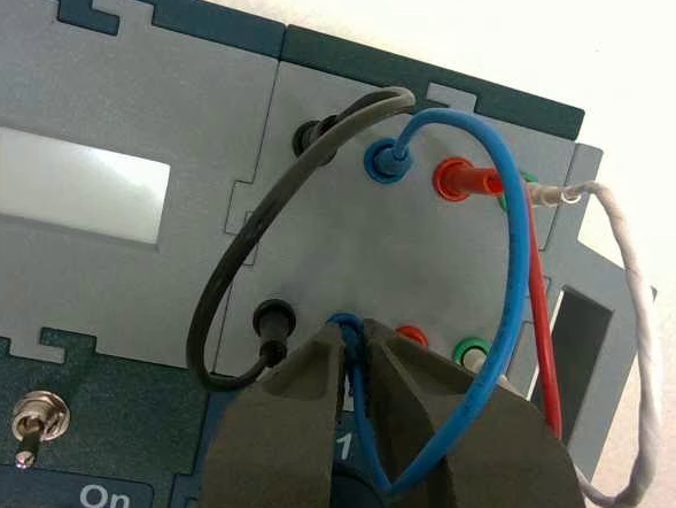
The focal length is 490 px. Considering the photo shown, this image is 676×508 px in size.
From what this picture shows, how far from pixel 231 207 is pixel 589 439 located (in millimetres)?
155

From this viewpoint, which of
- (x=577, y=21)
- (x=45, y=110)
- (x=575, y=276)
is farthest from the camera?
(x=577, y=21)

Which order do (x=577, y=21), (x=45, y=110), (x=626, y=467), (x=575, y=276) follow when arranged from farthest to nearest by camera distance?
(x=626, y=467) > (x=577, y=21) > (x=575, y=276) > (x=45, y=110)

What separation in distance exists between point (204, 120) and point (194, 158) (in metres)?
0.011

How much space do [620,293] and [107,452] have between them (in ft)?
0.600

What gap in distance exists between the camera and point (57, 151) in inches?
5.41

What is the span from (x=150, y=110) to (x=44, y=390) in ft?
0.305

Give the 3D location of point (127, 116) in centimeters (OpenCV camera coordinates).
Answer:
(-6.1, -4.0, 13.9)

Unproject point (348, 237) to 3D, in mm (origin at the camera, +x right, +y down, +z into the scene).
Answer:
(3, -5, 155)

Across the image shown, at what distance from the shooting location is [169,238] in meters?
0.147

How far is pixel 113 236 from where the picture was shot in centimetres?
14.4

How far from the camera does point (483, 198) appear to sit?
0.160 m

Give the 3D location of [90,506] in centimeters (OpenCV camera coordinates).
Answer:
(-8.3, 8.4, 15.9)

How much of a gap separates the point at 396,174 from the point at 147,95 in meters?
0.076

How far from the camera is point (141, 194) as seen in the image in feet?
0.470

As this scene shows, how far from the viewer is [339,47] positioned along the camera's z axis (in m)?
0.144

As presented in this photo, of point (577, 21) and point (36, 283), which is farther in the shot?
point (577, 21)

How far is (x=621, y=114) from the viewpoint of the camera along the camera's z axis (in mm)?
253

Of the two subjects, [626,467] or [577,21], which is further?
[626,467]

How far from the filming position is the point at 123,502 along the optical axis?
160mm

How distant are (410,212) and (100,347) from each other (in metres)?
0.106

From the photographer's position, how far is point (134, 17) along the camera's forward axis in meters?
0.134

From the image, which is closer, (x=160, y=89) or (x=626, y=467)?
(x=160, y=89)
